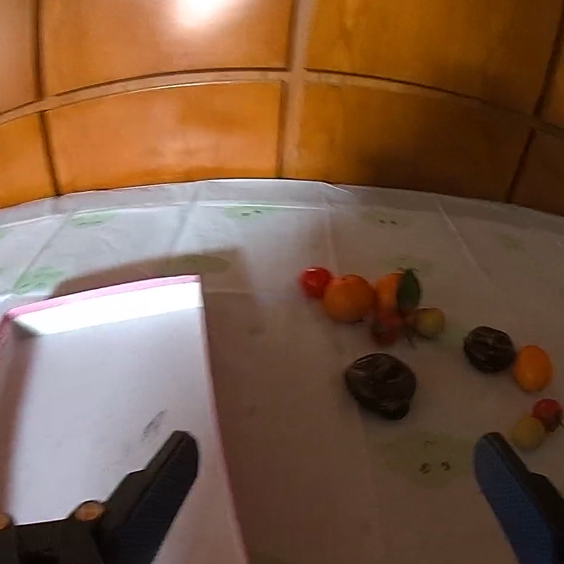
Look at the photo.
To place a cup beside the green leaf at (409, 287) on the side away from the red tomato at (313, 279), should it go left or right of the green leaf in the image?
Right.
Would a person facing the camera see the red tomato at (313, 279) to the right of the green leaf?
Yes.
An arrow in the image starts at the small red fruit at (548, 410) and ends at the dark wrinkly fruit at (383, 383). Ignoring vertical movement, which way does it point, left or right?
Left.
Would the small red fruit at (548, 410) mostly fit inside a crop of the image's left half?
No.
